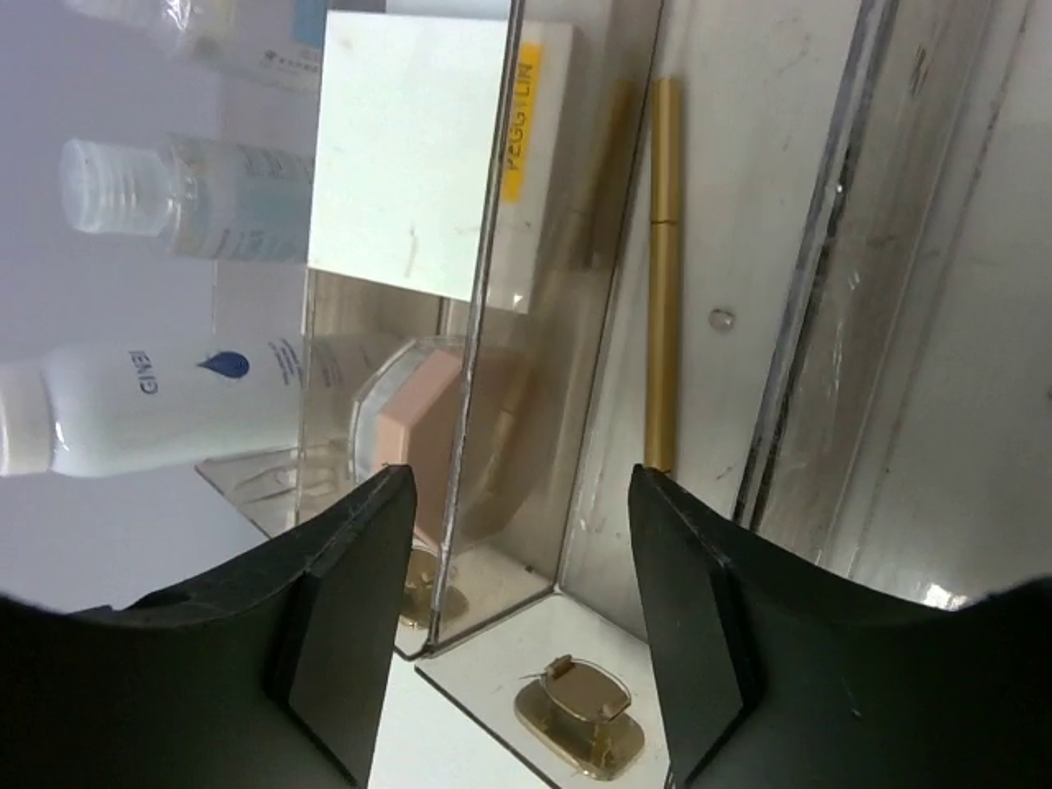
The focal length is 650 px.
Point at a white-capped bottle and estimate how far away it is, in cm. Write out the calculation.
Position in the image: (217, 201)
Edge pixels: (177, 253), (193, 138)
Apparent size = √((193 - 177)² + (253 - 138)²) = 116 px
True size ≈ 3.9 cm
Depth = focal length · true size / apparent size = 650 · 3.9 / 116 = 21.9 cm
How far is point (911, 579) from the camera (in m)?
0.158
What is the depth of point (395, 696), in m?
0.317
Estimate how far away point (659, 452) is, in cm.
19.9
